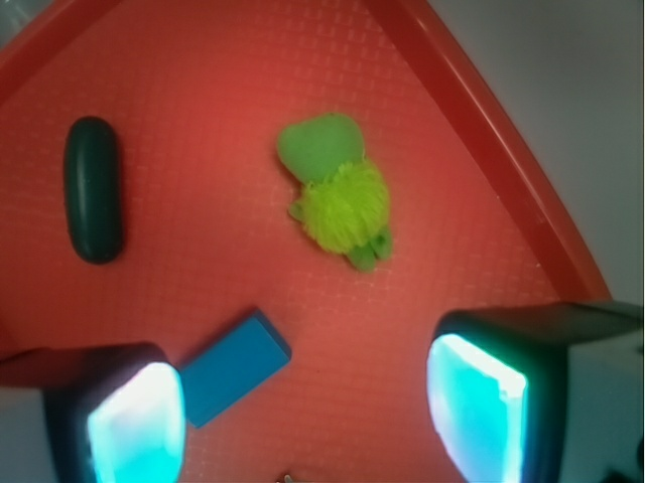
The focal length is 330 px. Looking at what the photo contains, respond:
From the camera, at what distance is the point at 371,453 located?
17.7cm

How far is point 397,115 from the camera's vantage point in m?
0.172

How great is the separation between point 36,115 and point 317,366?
0.668 ft

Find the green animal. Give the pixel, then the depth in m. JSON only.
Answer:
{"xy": [339, 193], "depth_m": 0.153}

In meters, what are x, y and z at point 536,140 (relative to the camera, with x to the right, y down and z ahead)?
(0.123, -0.057, 0.170)

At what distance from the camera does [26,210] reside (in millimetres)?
169

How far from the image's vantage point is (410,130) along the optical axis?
17.2cm

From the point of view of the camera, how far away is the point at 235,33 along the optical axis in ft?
0.551

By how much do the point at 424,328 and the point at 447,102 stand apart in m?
0.120

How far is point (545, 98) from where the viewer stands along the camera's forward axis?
0.169 meters

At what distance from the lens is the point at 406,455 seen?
17.7 cm

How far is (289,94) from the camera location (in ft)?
0.557

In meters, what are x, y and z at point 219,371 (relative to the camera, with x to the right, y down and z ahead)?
(-0.043, 0.062, 0.162)

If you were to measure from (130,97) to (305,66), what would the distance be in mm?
93

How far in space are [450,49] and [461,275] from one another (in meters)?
0.116
